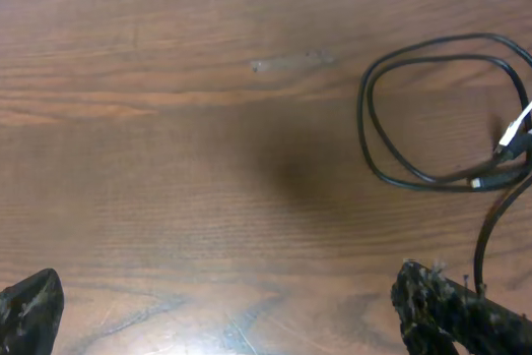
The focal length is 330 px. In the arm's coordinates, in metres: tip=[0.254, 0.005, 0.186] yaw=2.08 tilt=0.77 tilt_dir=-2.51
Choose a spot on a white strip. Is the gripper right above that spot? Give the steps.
White strip: pixel (512, 130)
Spot straight below the gripper: (249, 299)
Offset right in the picture ≈ 0.228 m
Offset up in the picture ≈ 0.136 m
Picture right, in the arm's axes = (cos(yaw), sin(yaw)) = (cos(2.08), sin(2.08)) = (-0.487, 0.873)
Picture up, in the arm's axes = (-sin(yaw), cos(yaw)) = (-0.873, -0.487)
Move = offset right * picture right + offset up * picture up = 0.228 * (-0.487, 0.873) + 0.136 * (-0.873, -0.487) = (-0.230, 0.133) m
Goal = tip + move = (0.254, 0.005) + (-0.230, 0.133) = (0.024, 0.138) m
Length of the move = sqrt((-0.230)^2 + 0.133^2) = 0.266 m
Lined up (within 0.02 m)? 0.266 >= 0.02, so no
